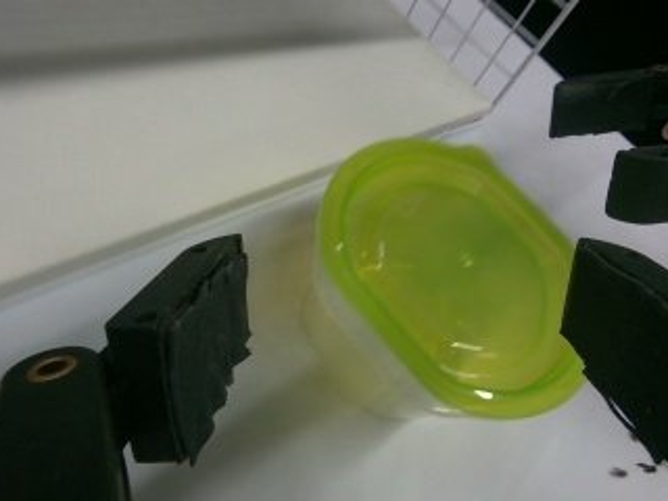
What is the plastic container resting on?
A white surface

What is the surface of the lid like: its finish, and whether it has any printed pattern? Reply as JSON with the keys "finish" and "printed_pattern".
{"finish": "shiny", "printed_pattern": false}

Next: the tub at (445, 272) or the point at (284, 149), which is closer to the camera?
When the tub at (445, 272) and the point at (284, 149) are compared by distance to the camera, the closer is the tub at (445, 272).

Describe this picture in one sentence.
A plastic container with a green lid sits on a white surface between the dark jaws of a gripper, with a white wire rack in the background.

